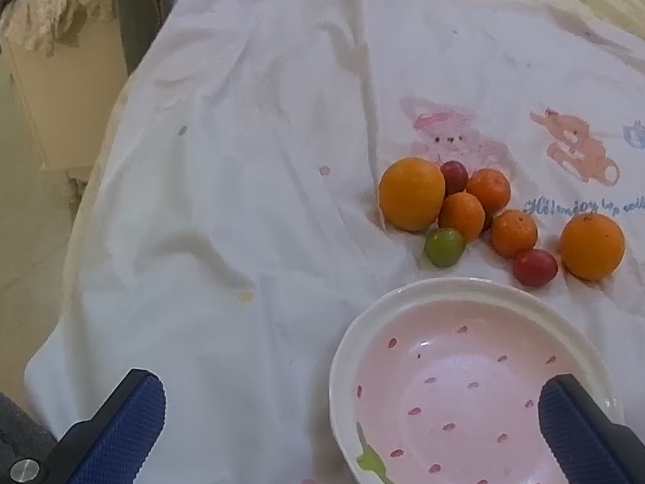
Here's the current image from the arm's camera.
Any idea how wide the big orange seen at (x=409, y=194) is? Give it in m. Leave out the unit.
0.054
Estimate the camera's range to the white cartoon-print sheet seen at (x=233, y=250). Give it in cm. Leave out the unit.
30.3
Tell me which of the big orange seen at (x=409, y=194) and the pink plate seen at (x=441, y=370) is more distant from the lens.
big orange
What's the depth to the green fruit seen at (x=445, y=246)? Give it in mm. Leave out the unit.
348
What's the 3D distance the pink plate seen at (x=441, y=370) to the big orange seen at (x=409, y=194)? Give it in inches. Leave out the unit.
5.7
